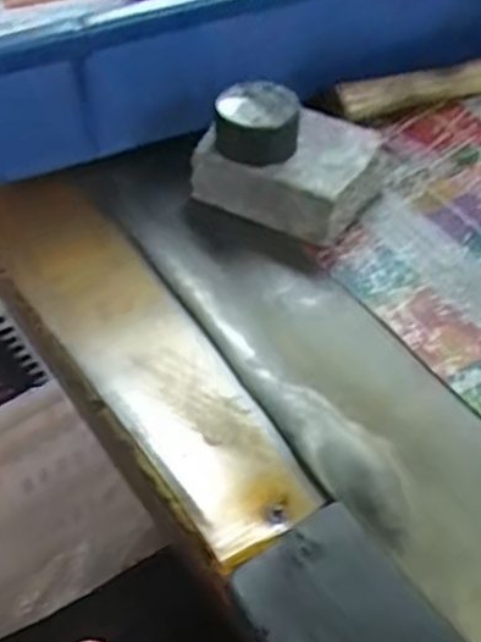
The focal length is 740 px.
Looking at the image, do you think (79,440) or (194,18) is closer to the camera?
(194,18)

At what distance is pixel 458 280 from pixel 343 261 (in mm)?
52

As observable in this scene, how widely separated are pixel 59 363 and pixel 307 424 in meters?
0.103

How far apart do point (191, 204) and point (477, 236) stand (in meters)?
0.138

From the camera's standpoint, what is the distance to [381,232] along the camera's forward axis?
13.96 inches

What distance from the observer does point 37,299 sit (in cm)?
31.8

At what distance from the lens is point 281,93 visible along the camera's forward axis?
34.1cm

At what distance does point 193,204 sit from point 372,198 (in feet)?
0.288

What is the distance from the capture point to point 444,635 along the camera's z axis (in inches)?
8.49

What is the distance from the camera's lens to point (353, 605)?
224mm

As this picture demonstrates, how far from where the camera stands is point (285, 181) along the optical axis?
0.330 metres

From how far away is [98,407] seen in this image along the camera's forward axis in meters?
0.287

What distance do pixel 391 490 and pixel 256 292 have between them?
106mm

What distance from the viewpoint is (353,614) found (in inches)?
8.74

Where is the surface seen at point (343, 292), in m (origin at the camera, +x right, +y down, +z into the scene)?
(0.045, -0.012, 0.325)

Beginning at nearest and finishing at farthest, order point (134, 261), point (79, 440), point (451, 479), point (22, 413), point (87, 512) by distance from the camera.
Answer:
point (451, 479)
point (134, 261)
point (22, 413)
point (79, 440)
point (87, 512)

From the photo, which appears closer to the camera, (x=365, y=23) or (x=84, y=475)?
(x=365, y=23)

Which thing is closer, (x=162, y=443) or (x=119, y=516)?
(x=162, y=443)

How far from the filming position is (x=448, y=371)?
29.5 centimetres

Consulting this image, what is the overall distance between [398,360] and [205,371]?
0.256ft

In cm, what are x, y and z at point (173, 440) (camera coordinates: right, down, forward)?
(-2.4, 4.3, 26.7)

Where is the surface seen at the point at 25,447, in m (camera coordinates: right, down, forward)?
(-0.130, 0.077, 0.451)

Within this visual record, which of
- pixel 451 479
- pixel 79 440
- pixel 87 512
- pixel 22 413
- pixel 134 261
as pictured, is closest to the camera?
pixel 451 479
